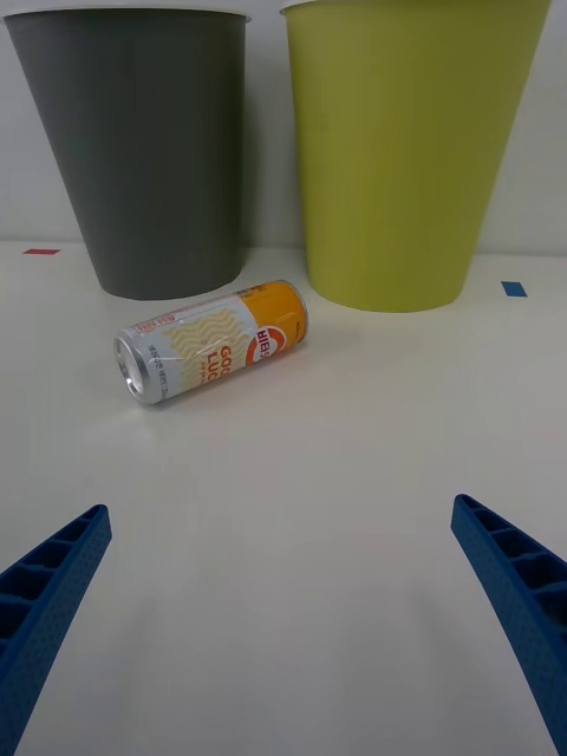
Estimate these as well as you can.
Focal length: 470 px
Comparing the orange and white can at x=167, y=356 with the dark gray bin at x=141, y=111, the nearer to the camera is the orange and white can.
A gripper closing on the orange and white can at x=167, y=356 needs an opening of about 5 cm.
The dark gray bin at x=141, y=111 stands 22 cm high.
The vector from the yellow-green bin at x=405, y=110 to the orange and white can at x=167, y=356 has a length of 24 cm.
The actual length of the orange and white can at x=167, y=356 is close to 14 cm.
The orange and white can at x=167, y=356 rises 5 cm from the work surface.
